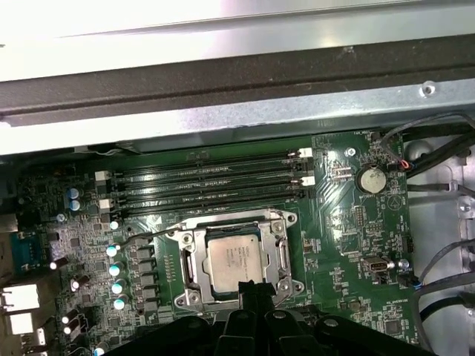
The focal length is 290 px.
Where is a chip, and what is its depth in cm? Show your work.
Location: (234, 255)
Endpoints: (210, 266), (259, 260)
Span in the image = sqrt((259 - 210)**2 + (266 - 260)**2) = 49 px
True span ~ 3.8 cm
Depth = focal length * true span / span in the image = 290 * 3.8 / 49 = 22.5 cm
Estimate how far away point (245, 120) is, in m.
0.079
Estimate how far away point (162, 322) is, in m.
0.232
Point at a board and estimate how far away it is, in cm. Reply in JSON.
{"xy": [346, 225], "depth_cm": 23.4}
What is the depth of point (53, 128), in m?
0.077
